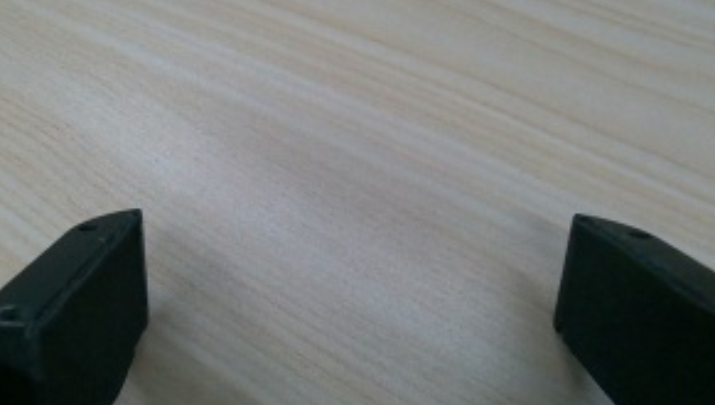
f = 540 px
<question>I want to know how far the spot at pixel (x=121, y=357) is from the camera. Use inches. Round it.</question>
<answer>3 in from the camera.</answer>
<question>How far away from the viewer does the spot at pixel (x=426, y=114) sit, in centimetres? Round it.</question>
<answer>13 cm.</answer>
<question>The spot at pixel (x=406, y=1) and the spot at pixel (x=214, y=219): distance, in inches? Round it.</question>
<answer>They're about 3 in apart.</answer>
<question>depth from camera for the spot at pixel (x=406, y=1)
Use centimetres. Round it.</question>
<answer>I'd estimate 15 cm.</answer>
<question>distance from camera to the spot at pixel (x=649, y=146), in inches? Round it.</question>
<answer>Maybe 5 in.</answer>
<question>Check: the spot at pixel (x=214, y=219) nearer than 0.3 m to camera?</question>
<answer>yes</answer>
